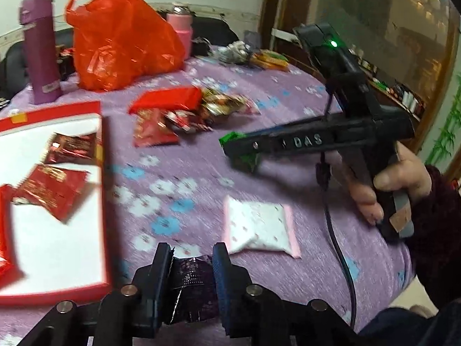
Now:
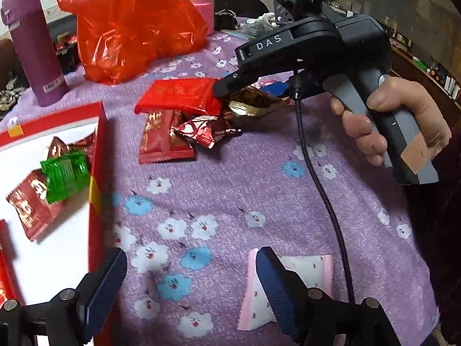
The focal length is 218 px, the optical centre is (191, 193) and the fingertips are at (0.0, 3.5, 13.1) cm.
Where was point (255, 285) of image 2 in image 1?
[231, 218]
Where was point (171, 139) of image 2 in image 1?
[160, 129]
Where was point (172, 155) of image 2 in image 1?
[160, 140]
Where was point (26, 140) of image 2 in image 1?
[29, 127]
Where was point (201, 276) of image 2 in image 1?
[187, 217]
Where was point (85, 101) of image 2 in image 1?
[84, 100]
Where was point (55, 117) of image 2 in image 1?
[58, 109]
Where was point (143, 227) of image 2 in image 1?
[138, 187]
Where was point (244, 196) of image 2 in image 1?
[216, 168]
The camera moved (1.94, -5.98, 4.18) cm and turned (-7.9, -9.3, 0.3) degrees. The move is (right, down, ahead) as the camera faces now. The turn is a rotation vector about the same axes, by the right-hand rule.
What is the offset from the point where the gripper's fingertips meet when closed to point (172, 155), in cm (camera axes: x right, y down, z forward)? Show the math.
Match in image 1: (160, 140)
Lens distortion: small
Without the rotation = (160, 140) rotated by (7.9, 9.3, -0.3) degrees = (195, 108)
Shift in y = 108 - 155 = -47 px
Pixels from centre = 108 - 193 = -85 px
Depth = (focal length * move down - pixels from centre * move ahead) / shift = (218 * (-5.98) - (-85) * 4.18) / (-47) = (-1303.64 - (-355.3)) / (-47) = -948.34 / (-47) = 20.2 cm
Right of the camera = (x - centre x) * depth / focal length = (172 - 191) * 20.2 / 218 = -1.8 cm
Down from the camera = (y - centre y) * depth / focal length = (155 - 193) * 20.2 / 218 = -3.5 cm
From the fingertips = (right, down, depth) - fingertips = (-1.8, -3.5, 20.2) - (0.0, 3.5, 13.1) = (-1.8, -7.0, 7.1) cm
Between the fingers? no
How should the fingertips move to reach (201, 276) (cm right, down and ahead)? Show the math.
Match in image 1: (187, 217)
Lens distortion: small
Without the rotation = (187, 217) rotated by (7.9, 9.3, -0.3) degrees = (223, 187)
Shift in y = 187 - 276 = -89 px
Pixels from centre = 187 - 193 = -6 px
Depth = (focal length * move down - pixels from centre * move ahead) / shift = (218 * (-5.98) - (-6) * 4.18) / (-89) = (-1303.64 - (-25.08)) / (-89) = -1278.56 / (-89) = 14.4 cm
Right of the camera ≈ 0.7 cm
Down from the camera ≈ 5.8 cm
From the fingertips = (right, down, depth) - fingertips = (0.7, 5.8, 14.4) - (0.0, 3.5, 13.1) = (0.7, 2.3, 1.3) cm
Between the fingers? no
